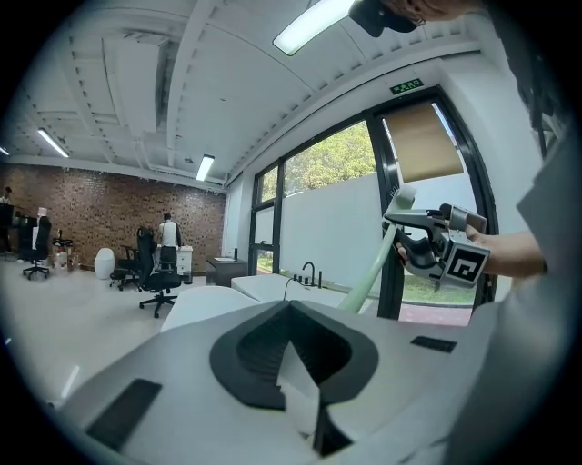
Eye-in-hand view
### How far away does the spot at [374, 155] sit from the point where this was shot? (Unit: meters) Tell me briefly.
The estimated depth of the spot at [374, 155] from the camera is 1.529 m.

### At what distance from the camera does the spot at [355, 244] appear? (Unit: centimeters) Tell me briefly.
The distance between the lens and the spot at [355, 244] is 171.0 cm.

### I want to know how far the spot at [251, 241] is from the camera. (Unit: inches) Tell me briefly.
Along the camera's viewing axis, the spot at [251, 241] is 142.7 in out.

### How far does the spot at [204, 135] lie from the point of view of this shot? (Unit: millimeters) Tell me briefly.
The range from the camera to the spot at [204, 135] is 2477 mm.

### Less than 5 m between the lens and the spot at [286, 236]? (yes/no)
yes

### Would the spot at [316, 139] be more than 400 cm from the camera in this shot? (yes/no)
no

